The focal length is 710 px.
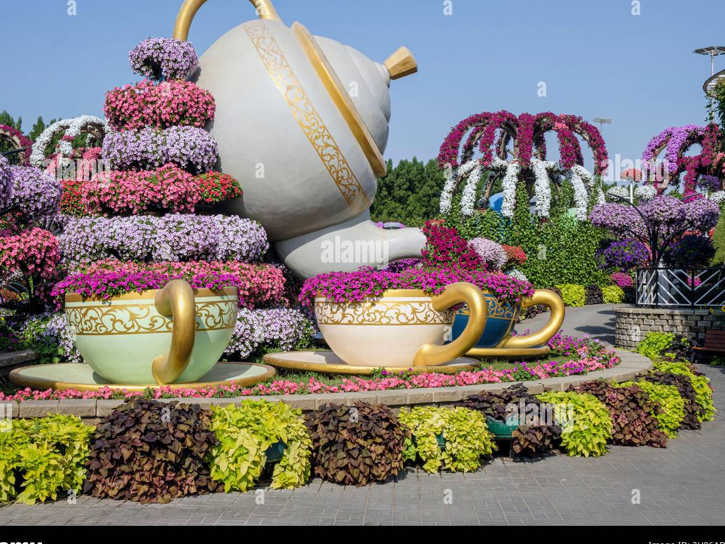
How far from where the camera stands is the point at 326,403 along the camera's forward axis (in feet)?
19.2

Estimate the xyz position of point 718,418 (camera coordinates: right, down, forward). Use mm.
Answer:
(4228, 1739, 8508)

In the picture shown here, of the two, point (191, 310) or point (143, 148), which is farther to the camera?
point (143, 148)

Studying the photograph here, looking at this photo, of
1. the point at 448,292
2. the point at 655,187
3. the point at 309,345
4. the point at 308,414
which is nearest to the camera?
the point at 308,414

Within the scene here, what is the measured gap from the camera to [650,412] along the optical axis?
7.13 metres

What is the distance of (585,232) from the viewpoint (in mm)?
27526

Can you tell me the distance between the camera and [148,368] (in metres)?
6.06

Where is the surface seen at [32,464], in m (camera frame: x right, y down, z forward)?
(-2.20, 1.28, 4.72)

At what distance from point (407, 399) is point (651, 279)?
12.3 meters

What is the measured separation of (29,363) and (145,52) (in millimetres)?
4361

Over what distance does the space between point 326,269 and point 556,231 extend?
722 inches

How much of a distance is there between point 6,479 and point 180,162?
212 inches

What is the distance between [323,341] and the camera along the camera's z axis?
424 inches

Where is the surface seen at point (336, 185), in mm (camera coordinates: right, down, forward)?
(-364, -1199, 9889)

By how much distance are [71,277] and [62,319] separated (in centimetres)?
243

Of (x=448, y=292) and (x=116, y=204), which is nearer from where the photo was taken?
(x=448, y=292)

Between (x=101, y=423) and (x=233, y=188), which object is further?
(x=233, y=188)

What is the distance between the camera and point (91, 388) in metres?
5.95

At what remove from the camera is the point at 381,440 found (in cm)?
534

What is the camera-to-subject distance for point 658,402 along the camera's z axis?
734 centimetres

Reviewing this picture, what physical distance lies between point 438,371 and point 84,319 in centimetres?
336

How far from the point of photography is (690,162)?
31559 mm

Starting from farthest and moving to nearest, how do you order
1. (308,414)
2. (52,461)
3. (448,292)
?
(448,292) > (308,414) > (52,461)
